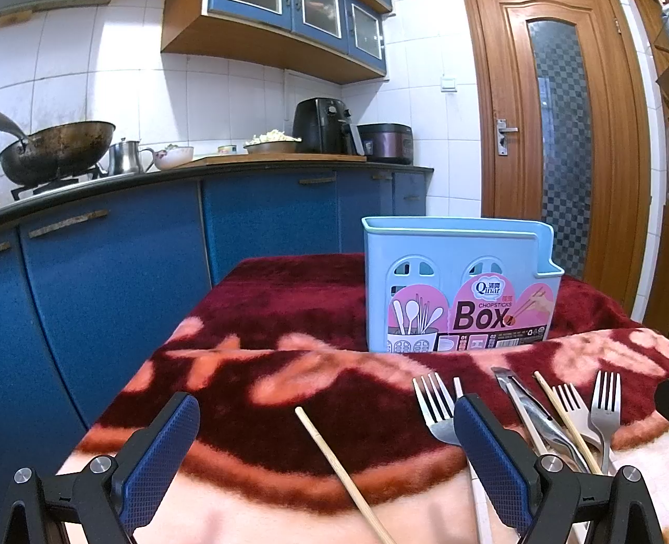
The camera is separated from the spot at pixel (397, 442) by 16 cm.
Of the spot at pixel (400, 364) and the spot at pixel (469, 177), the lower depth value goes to the spot at pixel (400, 364).
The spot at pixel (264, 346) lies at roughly 31 cm from the camera.
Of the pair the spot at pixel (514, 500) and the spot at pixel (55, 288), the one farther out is the spot at pixel (55, 288).
